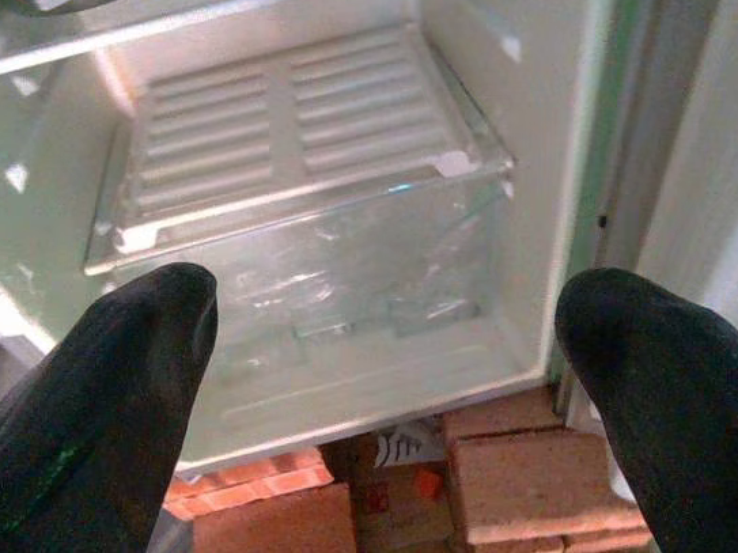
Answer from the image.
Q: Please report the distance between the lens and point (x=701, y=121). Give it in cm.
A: 24.2 centimeters or so.
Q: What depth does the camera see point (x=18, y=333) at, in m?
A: I'd say 0.369 meters.
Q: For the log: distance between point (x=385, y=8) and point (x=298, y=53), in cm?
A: I'd say 10.5 centimeters.
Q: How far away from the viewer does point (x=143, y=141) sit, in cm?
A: That's 52.0 centimeters.
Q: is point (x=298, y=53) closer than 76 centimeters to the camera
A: yes
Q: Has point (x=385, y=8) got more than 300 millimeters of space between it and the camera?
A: yes
